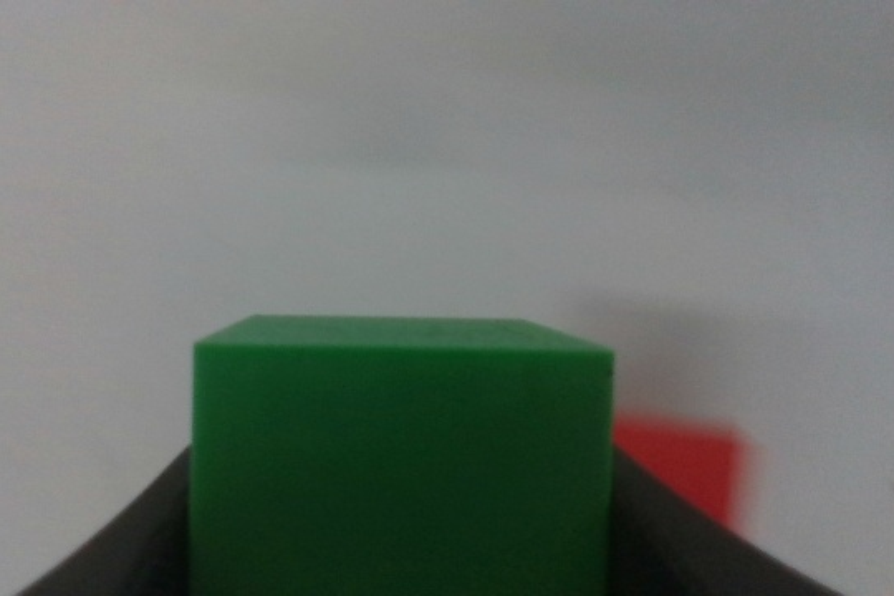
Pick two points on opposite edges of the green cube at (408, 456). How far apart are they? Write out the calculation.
Physical span ≈ 5.4 cm
Edges: (192, 456), (611, 456)
Span in pixels = 611 − 192 = 419 px
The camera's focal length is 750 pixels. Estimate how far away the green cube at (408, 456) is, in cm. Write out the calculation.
Distance from the camera = focal length × physical span ÷ span in pixels = 750 × 5.4 ÷ 419 = 9.7 cm
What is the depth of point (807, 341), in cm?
27.9
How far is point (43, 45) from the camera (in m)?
0.27
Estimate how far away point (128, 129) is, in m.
0.27
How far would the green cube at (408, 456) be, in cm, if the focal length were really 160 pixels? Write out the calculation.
Distance from the camera = focal length × physical span ÷ span in pixels = 160 × 5.4 ÷ 419 = 2.1 cm
